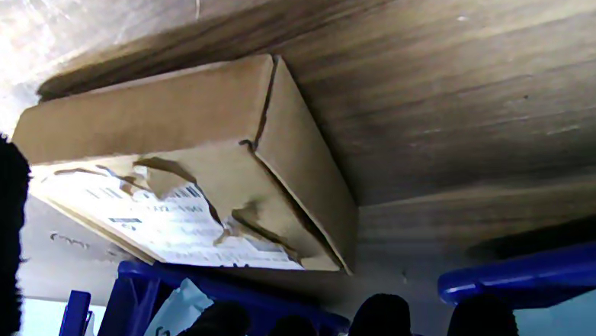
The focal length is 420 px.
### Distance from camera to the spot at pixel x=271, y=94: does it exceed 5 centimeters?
yes

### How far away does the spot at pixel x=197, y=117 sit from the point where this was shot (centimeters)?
11.6 centimeters from the camera.

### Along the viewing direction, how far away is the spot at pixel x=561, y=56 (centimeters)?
Approximately 11.0 centimeters.

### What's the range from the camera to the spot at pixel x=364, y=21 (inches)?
Estimated at 4.2 inches.

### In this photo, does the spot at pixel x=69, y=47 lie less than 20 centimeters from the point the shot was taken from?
yes

